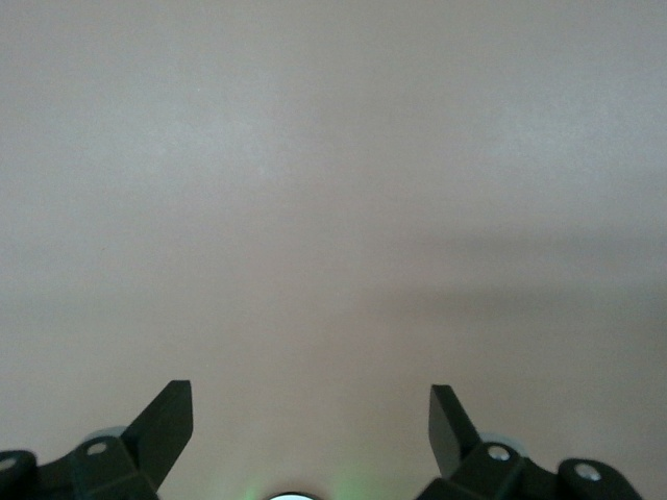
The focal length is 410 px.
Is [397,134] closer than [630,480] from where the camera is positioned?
Yes

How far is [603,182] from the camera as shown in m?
0.571

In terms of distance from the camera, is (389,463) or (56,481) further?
(389,463)

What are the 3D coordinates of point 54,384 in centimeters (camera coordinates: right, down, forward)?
(-45.1, 20.9, 64.0)

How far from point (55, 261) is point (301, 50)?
0.478 meters

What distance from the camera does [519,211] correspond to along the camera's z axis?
0.581 m

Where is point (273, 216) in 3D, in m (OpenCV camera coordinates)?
(-0.092, -0.056, 0.586)

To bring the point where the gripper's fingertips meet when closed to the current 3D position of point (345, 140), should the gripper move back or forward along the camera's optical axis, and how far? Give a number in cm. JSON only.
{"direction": "forward", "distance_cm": 40.1}

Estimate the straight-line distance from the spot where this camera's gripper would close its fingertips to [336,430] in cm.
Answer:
53.1

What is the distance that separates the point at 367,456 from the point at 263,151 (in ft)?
1.661

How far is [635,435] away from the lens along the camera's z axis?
25.25 inches

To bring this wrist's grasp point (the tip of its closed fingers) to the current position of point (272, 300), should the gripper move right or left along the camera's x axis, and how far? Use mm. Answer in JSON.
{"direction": "left", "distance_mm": 86}

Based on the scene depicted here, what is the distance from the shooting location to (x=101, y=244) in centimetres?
59.8

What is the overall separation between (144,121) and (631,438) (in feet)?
2.913

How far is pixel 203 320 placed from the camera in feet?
2.023

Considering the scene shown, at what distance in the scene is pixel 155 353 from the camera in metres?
0.628

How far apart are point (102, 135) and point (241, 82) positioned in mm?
213

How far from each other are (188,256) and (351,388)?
321mm

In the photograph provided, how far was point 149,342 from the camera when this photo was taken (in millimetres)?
624

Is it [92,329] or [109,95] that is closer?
[109,95]

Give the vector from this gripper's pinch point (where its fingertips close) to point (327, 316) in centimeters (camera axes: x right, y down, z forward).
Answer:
(-0.3, 3.1, 44.8)

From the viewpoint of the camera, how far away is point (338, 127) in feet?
1.846

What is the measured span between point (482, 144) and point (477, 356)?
0.318 metres

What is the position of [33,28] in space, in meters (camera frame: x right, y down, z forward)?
(-0.411, -0.307, 0.545)

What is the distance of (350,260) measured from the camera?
23.49 inches

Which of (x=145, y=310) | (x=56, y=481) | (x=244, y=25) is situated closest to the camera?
(x=56, y=481)

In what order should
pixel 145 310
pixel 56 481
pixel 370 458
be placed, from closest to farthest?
pixel 56 481 < pixel 145 310 < pixel 370 458
